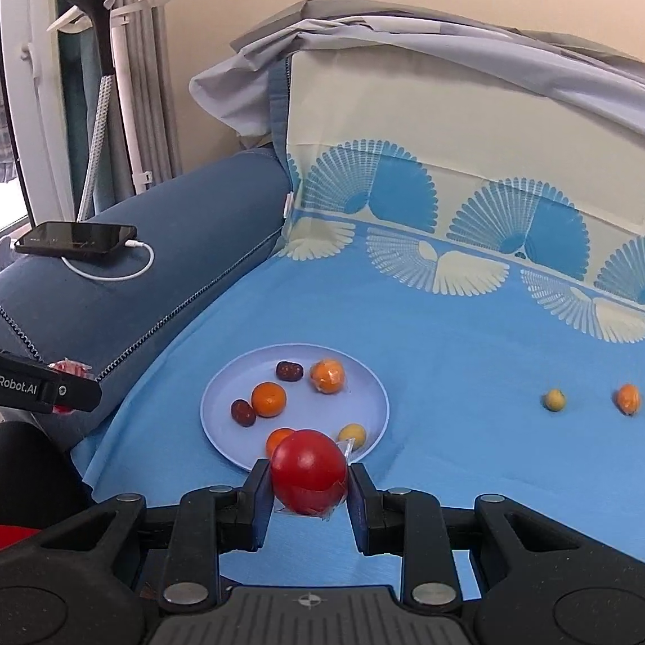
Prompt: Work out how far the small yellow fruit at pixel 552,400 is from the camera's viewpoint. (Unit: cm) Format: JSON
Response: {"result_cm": 45.0}

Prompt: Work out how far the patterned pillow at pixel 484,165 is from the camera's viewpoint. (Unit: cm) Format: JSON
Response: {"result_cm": 63.9}

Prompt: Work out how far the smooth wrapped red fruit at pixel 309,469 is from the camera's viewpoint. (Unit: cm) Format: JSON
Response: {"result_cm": 12.1}

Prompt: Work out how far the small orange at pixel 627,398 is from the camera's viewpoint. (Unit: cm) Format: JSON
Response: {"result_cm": 43.9}

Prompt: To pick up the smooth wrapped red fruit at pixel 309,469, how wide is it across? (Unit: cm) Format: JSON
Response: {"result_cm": 2.3}

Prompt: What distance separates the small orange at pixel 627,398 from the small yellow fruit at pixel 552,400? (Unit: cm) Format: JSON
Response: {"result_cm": 12.4}

